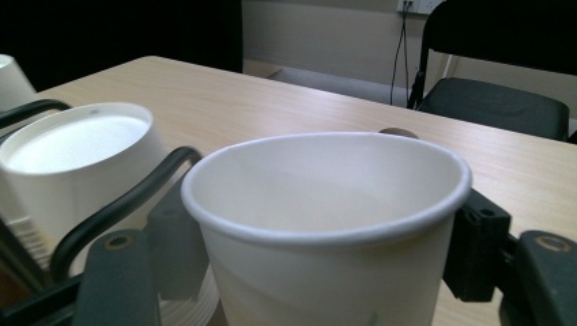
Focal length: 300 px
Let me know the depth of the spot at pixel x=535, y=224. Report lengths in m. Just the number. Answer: 0.252
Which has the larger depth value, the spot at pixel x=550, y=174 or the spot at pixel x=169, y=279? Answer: spot at pixel x=550, y=174
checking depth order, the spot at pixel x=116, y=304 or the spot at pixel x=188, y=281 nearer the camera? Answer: spot at pixel x=116, y=304
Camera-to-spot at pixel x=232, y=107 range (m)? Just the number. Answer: 0.429
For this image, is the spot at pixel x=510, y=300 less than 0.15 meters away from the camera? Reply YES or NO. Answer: YES.
